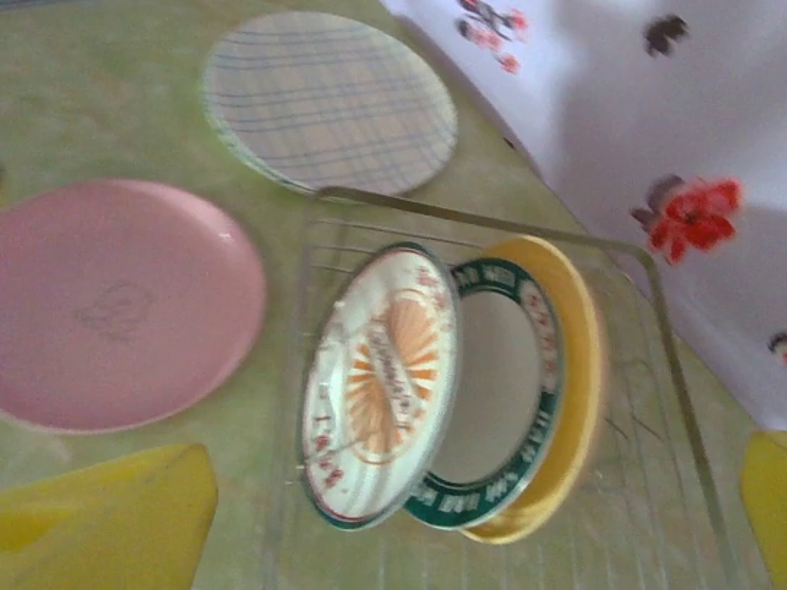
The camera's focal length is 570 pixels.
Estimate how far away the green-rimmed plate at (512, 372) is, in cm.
35.2
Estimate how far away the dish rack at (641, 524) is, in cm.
44.4
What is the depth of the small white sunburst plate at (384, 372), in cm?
33.8
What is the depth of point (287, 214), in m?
0.51
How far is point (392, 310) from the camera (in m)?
0.39
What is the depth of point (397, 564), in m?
0.40
